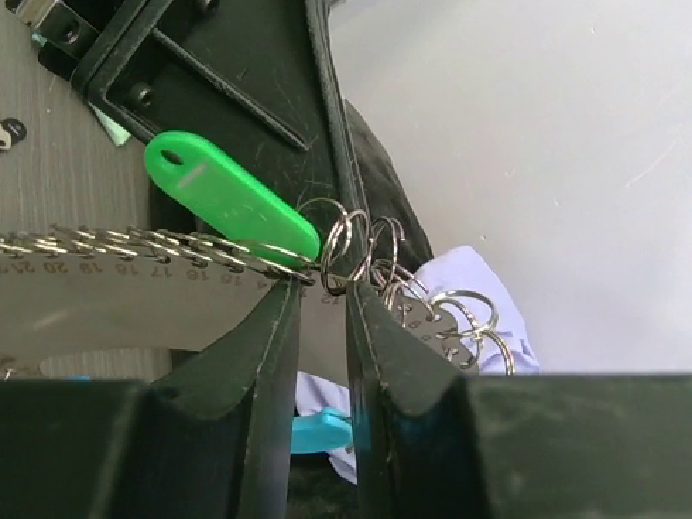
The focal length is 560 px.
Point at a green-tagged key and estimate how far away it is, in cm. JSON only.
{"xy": [185, 164], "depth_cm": 13.7}
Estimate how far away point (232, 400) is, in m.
0.07
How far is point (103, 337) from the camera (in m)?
0.17
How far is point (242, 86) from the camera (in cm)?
14.8
